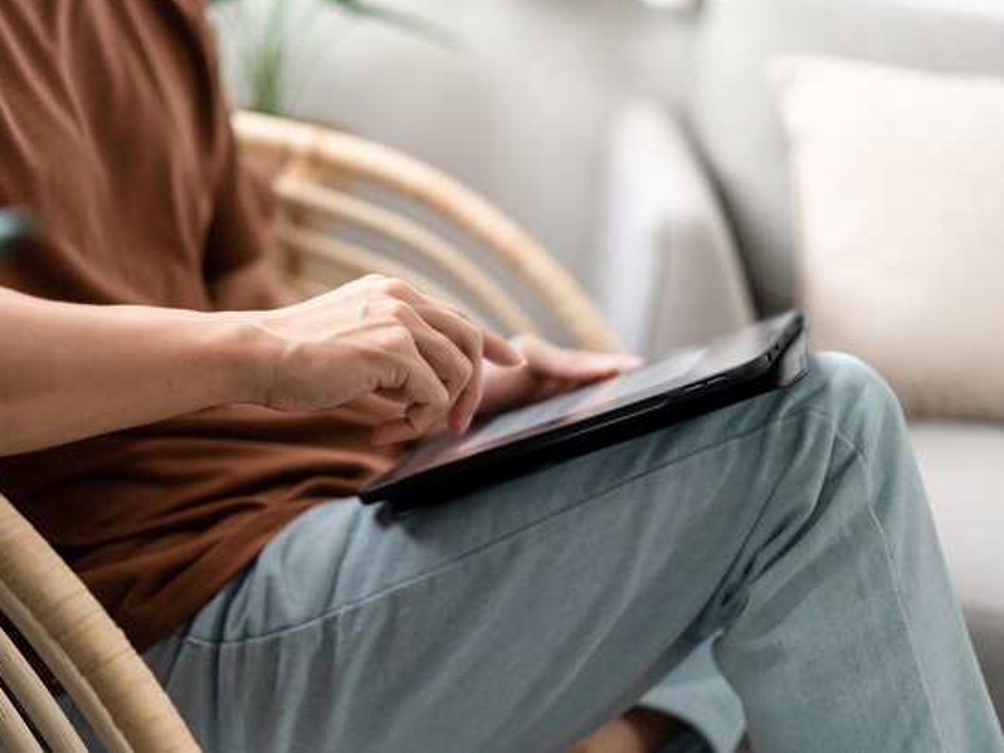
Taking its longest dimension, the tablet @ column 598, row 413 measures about 9 inches.
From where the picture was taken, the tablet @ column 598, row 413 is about 41 inches away.
